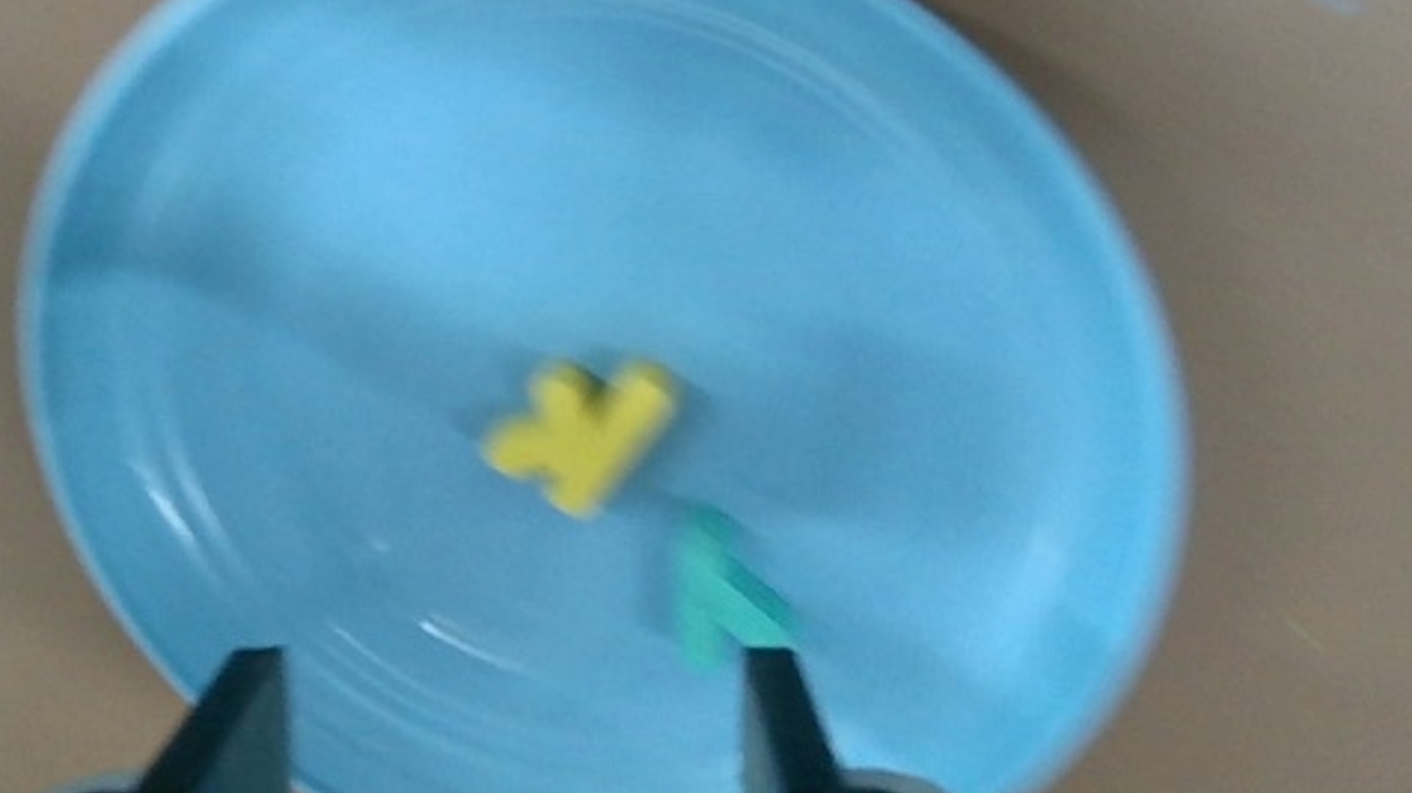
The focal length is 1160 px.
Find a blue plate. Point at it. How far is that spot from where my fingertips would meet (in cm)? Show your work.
Where the fingertips would meet: pixel (513, 700), depth ≈ 16.4 cm
Blue plate: pixel (462, 135), depth ≈ 19.2 cm
Forward = object depth - fingertip depth = 19.2 - 16.4 = 2.8 cm
Right of the fingertips ≈ -1.0 cm
Down from the fingertips ≈ -8.4 cm
Total distance = √(forward² + right² + down²) = √(2.8² + (-1.0)² + (-8.4)²) = 8.9 cm
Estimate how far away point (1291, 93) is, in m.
0.171
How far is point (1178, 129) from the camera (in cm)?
17.6
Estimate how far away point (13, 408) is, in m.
0.246
